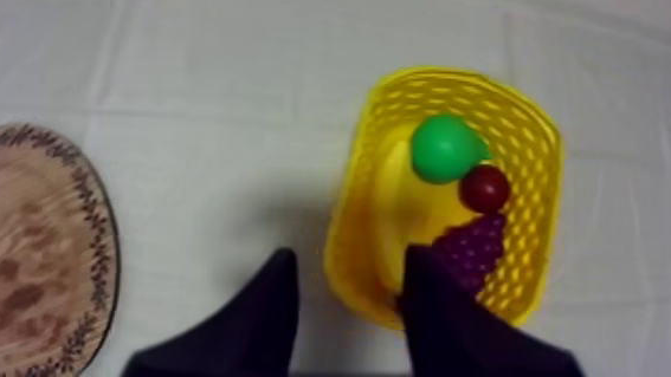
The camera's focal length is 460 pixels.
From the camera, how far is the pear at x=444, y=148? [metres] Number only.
0.406
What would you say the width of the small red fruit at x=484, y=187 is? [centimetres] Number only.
4.7
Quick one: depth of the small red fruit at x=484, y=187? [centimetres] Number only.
41.3
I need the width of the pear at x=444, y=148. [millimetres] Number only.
67
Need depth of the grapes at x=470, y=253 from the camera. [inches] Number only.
15.9
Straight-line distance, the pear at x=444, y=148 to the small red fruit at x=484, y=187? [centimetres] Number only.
5.3
